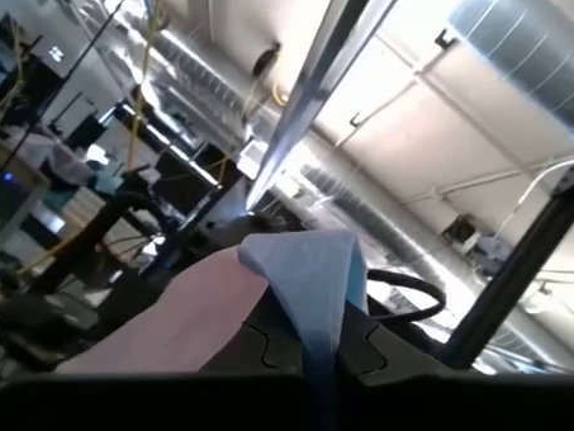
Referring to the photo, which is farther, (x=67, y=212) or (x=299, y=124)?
(x=299, y=124)

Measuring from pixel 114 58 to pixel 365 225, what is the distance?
13.381 feet

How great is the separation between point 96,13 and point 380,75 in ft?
12.491

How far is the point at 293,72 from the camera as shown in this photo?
3.979 m

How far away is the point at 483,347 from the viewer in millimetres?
567

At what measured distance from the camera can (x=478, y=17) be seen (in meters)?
1.767

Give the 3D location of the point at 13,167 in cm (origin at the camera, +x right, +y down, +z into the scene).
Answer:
(-118.4, -20.5, 169.7)

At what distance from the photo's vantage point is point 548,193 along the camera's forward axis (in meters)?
3.089

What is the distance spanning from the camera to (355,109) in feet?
12.826

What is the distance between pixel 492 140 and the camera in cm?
301.9

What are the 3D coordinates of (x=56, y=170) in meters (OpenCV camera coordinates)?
(-1.189, -0.232, 2.041)

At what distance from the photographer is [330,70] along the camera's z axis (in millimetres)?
2036

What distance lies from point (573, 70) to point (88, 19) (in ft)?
17.298

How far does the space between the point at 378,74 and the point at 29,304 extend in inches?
132.20

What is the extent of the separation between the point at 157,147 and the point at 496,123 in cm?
450.1

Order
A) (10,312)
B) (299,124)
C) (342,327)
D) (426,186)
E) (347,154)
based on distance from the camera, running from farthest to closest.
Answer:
(347,154) > (426,186) > (299,124) > (10,312) > (342,327)

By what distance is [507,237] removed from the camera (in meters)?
3.789

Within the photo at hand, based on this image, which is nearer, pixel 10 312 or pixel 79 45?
pixel 10 312

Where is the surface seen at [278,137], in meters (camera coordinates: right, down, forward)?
(-0.081, -0.656, 3.479)

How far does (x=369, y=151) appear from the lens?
433.8cm

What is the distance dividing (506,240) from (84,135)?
5.139m

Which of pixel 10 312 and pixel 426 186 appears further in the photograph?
pixel 426 186

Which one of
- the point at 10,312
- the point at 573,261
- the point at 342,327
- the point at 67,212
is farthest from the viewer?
the point at 573,261
